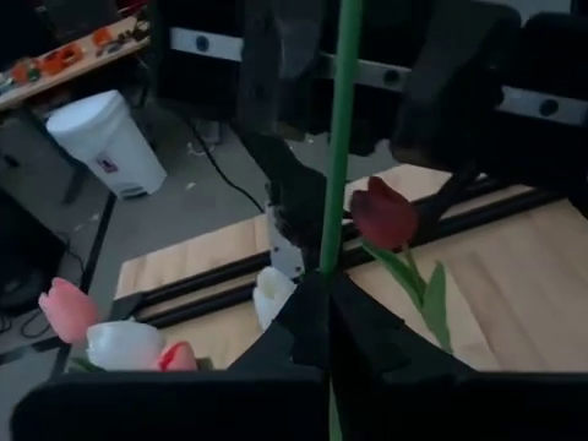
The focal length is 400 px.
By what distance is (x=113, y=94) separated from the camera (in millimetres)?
2212

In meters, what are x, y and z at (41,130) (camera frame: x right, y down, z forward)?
(-1.694, -0.603, 2.649)

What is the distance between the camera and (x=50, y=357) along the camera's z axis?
1.862 metres

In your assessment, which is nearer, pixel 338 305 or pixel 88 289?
pixel 338 305

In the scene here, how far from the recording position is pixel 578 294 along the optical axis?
18.23 inches

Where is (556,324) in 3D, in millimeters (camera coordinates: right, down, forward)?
(304, 120, 451)

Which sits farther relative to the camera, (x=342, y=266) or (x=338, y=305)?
(x=342, y=266)

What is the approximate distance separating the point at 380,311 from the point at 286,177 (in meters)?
0.428

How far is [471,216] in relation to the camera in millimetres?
574

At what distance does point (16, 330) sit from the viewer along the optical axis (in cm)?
207.2

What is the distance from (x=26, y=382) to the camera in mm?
1803

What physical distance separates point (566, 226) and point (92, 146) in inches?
90.58

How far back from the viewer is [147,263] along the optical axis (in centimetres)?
76.4

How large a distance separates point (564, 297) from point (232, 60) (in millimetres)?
487

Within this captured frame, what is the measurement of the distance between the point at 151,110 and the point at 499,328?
3.463 m

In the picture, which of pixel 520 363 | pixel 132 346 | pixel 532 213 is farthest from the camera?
pixel 532 213

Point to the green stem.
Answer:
(336, 196)

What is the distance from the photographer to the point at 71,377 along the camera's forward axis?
0.113 feet
